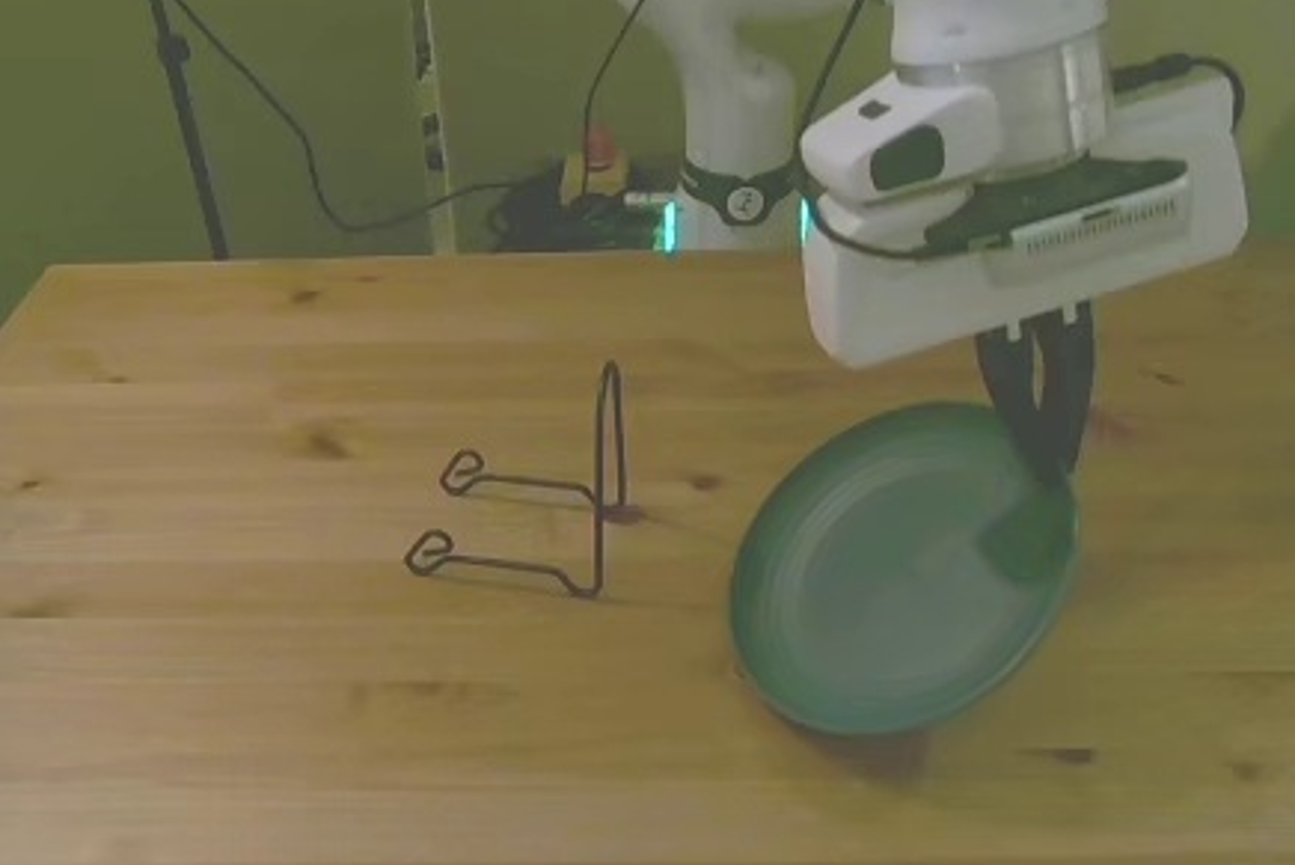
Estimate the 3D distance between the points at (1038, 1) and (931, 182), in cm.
7.9
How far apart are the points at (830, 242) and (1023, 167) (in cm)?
8.4
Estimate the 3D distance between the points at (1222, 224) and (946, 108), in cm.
15.4
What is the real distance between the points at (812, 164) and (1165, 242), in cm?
16.3
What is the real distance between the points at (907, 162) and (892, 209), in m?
0.022
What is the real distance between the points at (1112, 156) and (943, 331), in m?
0.102
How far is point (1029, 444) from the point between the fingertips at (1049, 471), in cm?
3.1
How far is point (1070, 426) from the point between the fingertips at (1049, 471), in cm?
3.1
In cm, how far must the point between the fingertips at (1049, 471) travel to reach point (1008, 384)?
6.3
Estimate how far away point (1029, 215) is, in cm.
50.3
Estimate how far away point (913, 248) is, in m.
0.502
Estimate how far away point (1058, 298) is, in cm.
51.6
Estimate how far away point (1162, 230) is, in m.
0.510
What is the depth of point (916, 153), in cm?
46.9
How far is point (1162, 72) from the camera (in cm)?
49.9
